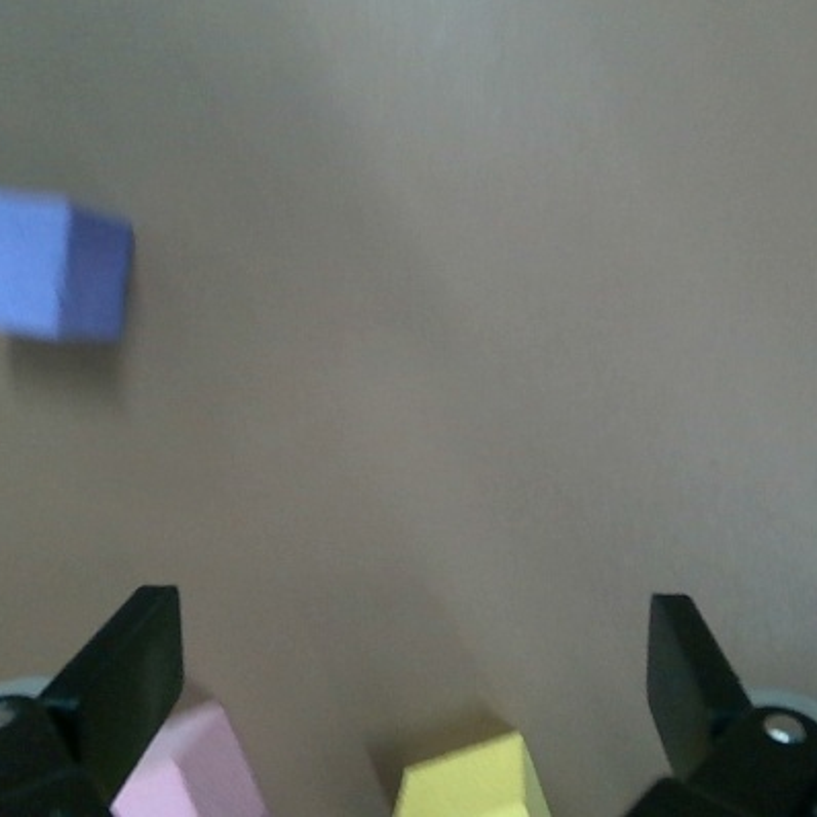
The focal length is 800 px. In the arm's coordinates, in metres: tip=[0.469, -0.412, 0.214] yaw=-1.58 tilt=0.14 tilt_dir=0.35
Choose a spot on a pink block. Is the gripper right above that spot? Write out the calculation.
Pink block: at (193, 774)
Spot straight below the gripper: (470, 482)
Gap right in the picture ≈ -0.121 m
Gap up in the picture ≈ -0.119 m
Picture right, in the arm's axes = (cos(yaw), sin(yaw)) = (cos(-1.58), sin(-1.58)) = (-0.009, -1.000)
Picture up, in the arm's axes = (-sin(yaw), cos(yaw)) = (1.000, -0.009)
Move = gap right × picture right + gap up × picture up = -0.121 × (-0.009, -1.000) + (-0.119) × (1.000, -0.009) = (-0.118, 0.122) m
New position = tip + move = (0.469, -0.412) + (-0.118, 0.122) = (0.351, -0.290) m
Distance to move = √((-0.118)² + 0.122²) = 0.170 m
Lined up (within 0.02 m)? 0.170 ≥ 0.02, so no
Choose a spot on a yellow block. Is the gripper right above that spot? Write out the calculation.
Yellow block: at (489, 776)
Spot straight below the gripper: (470, 482)
Gap right in the picture ≈ 0.008 m
Gap up in the picture ≈ -0.120 m
Picture right, in the arm's axes = (cos(yaw), sin(yaw)) = (cos(-1.58), sin(-1.58)) = (-0.009, -1.000)
Picture up, in the arm's axes = (-sin(yaw), cos(yaw)) = (1.000, -0.009)
Move = gap right × picture right + gap up × picture up = 0.008 × (-0.009, -1.000) + (-0.120) × (1.000, -0.009) = (-0.120, -0.007) m
New position = tip + move = (0.469, -0.412) + (-0.120, -0.007) = (0.349, -0.419) m
Distance to move = √((-0.120)² + (-0.007)²) = 0.120 m
Lined up (within 0.02 m)? 0.120 ≥ 0.02, so no
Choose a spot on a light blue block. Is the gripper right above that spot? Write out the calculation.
Light blue block: at (29, 263)
Spot straight below the gripper: (470, 482)
Gap right in the picture ≈ -0.184 m
Gap up in the picture ≈ 0.104 m
Picture right, in the arm's axes = (cos(yaw), sin(yaw)) = (cos(-1.58), sin(-1.58)) = (-0.009, -1.000)
Picture up, in the arm's axes = (-sin(yaw), cos(yaw)) = (1.000, -0.009)
Move = gap right × picture right + gap up × picture up = -0.184 × (-0.009, -1.000) + 0.104 × (1.000, -0.009) = (0.106, 0.183) m
New position = tip + move = (0.469, -0.412) + (0.106, 0.183) = (0.575, -0.229) m
Distance to move = √(0.106² + 0.183²) = 0.211 m
Lined up (within 0.02 m)? 0.211 ≥ 0.02, so no
